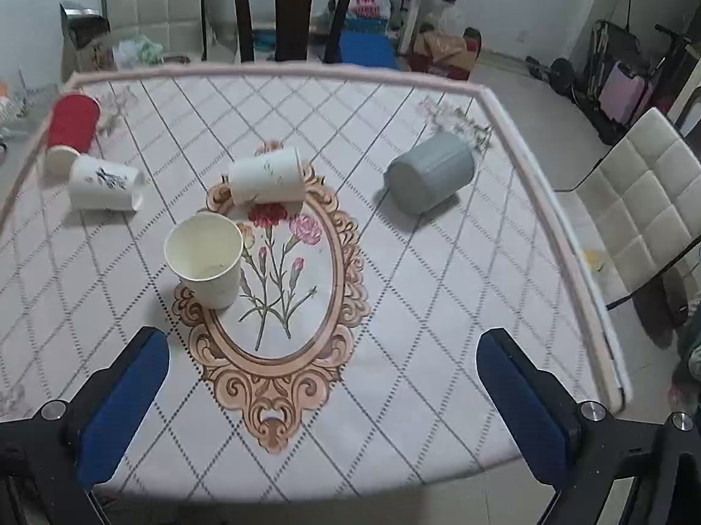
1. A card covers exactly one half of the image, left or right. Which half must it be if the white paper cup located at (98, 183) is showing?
right
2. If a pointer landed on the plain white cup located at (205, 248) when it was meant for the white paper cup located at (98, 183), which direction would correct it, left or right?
left
